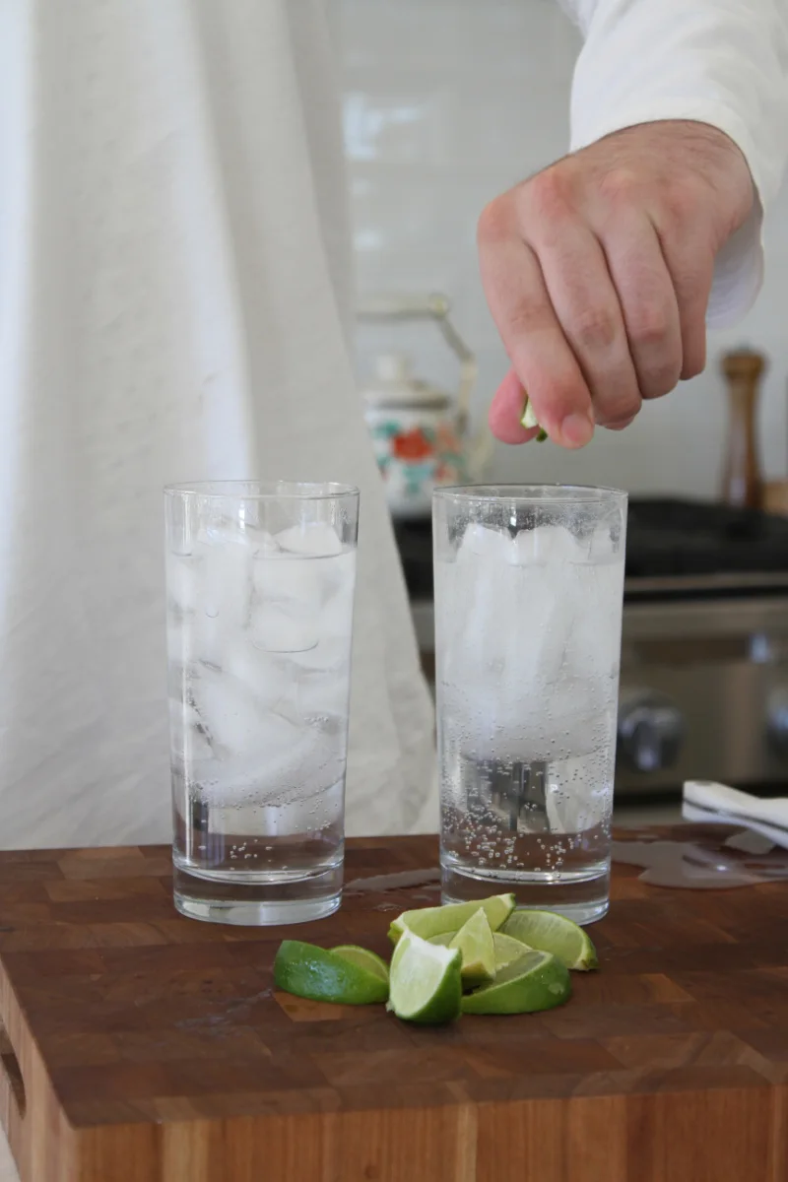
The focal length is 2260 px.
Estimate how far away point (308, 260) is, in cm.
109.7
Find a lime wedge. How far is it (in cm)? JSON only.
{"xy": [451, 917], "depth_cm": 81.1}
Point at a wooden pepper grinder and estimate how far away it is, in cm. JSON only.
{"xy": [744, 430], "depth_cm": 219.3}
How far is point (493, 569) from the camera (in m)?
0.838
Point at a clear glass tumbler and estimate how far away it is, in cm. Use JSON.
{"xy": [258, 693], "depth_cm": 83.8}
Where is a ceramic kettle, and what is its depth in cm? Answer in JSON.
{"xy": [420, 413], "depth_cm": 191.9}
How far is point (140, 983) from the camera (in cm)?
78.2
